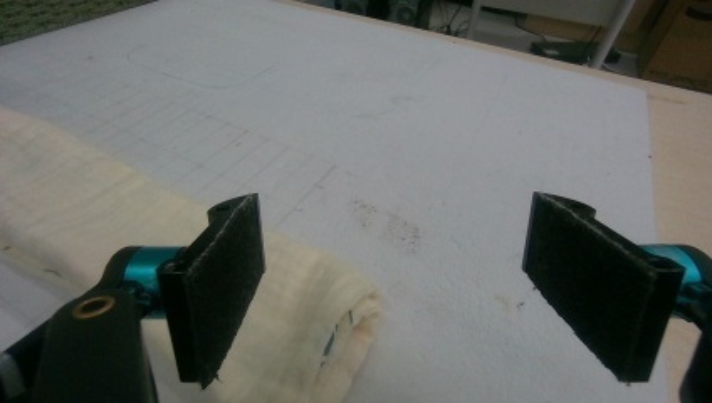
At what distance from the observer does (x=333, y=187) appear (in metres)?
0.235

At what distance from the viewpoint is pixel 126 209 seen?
0.190 m

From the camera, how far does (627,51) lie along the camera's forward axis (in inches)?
81.08

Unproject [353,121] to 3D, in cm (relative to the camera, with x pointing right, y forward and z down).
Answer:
(-0.2, 29.0, -6.3)

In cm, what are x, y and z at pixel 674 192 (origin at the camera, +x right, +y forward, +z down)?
(21.8, 24.7, -0.6)

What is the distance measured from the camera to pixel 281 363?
5.50 inches

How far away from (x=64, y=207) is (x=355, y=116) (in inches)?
7.82

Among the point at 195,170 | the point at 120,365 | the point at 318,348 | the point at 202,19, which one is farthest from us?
the point at 202,19

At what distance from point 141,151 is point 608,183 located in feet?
1.062

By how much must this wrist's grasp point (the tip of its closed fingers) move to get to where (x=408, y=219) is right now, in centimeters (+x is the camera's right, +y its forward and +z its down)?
(2.3, 10.5, 0.4)

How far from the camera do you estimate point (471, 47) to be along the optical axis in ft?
1.343

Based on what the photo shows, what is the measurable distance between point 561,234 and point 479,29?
258.2cm

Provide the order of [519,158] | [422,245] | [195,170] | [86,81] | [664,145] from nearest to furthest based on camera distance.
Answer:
[422,245] < [195,170] < [519,158] < [664,145] < [86,81]

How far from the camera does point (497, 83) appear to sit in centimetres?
34.9

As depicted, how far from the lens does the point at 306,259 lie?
17.2 centimetres

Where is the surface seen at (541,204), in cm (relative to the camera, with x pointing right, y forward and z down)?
(5.2, 10.1, 0.1)

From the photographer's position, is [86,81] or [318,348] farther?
[86,81]

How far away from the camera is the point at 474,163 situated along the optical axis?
0.849 feet

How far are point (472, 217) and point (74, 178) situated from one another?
0.232 meters

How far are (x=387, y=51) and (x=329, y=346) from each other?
13.35 inches

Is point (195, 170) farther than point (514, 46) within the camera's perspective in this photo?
No

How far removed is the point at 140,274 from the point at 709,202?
327 mm

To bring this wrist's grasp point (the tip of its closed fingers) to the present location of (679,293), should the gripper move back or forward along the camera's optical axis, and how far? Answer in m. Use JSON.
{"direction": "back", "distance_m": 0.042}

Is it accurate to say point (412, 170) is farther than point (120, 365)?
Yes

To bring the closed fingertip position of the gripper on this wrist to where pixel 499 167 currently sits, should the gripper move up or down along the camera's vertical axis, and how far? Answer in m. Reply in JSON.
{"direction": "up", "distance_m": 0.030}

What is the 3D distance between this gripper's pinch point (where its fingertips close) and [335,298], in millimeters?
52

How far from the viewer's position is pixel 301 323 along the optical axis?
153 millimetres
